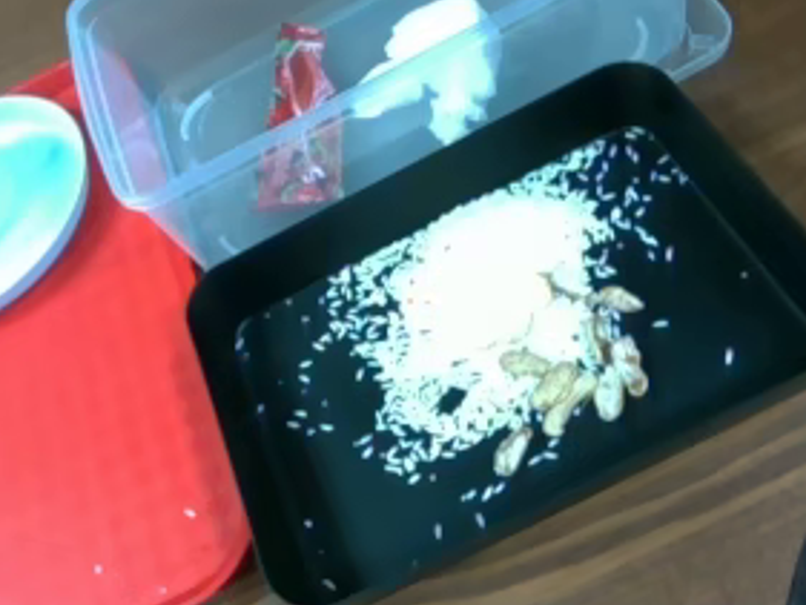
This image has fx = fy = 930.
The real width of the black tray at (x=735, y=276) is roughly 0.183 m.
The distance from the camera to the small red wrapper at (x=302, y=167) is 0.459 m.
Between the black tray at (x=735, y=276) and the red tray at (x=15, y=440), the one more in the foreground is the black tray.
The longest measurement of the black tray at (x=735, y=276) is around 0.270 m.
